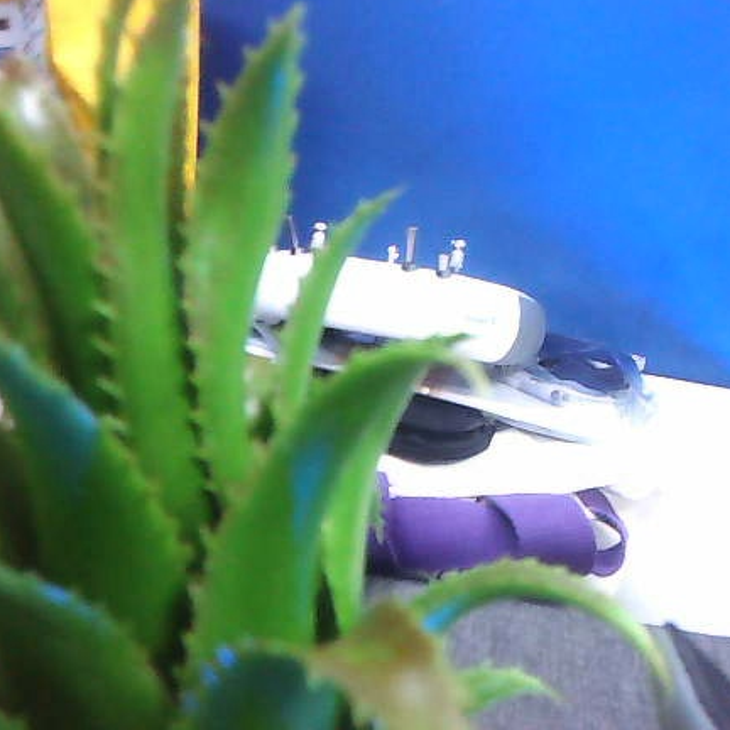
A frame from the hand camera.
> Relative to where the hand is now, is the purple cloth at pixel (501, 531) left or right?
I'm going with right.
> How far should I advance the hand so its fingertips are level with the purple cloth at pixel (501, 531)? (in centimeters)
18.0 cm ahead.
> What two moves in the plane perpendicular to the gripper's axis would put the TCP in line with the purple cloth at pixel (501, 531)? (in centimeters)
It's 3.8 cm to the right and 15.6 cm down.
